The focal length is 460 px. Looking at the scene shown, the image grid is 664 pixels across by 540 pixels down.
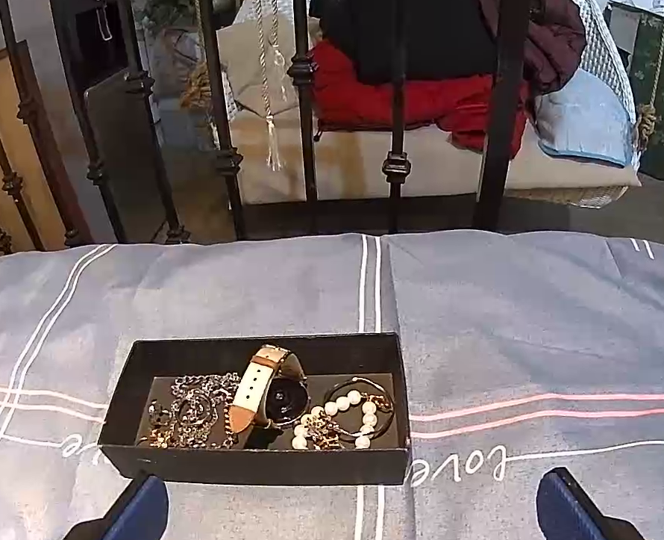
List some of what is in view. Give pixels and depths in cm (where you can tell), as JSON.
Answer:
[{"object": "black tray", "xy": [269, 464], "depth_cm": 25.1}, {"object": "black iron rail", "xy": [396, 45], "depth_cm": 46.7}, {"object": "bed", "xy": [538, 336], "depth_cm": 33.5}, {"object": "watch", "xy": [273, 392]}, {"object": "pearl bracelet", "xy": [344, 418]}]

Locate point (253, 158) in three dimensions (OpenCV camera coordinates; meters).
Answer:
(-0.191, -0.275, 1.093)

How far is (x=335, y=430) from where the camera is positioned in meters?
0.288

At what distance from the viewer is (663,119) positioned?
59.72 inches

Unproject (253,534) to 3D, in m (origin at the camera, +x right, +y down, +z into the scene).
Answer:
(-0.049, 0.156, 0.240)

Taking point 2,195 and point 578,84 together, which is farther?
point 578,84

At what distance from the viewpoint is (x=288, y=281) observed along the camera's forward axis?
0.412 m

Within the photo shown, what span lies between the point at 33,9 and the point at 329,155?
0.913 m

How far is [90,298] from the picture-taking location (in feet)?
1.339

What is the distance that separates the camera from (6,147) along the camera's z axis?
2.126 feet

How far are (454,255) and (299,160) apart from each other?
73.5 centimetres

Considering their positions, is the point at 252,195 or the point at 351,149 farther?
the point at 252,195

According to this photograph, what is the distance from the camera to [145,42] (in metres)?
1.719

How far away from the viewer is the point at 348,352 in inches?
12.71

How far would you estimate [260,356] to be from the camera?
280 mm

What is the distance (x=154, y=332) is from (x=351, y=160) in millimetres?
774

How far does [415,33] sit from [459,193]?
0.434 metres

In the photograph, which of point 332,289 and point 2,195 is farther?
point 2,195
